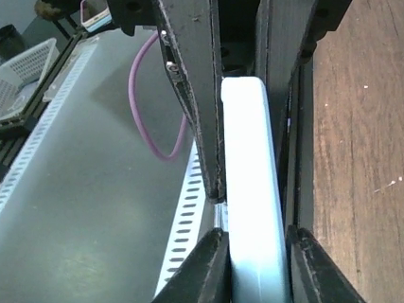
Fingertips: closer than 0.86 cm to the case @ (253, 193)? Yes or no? No
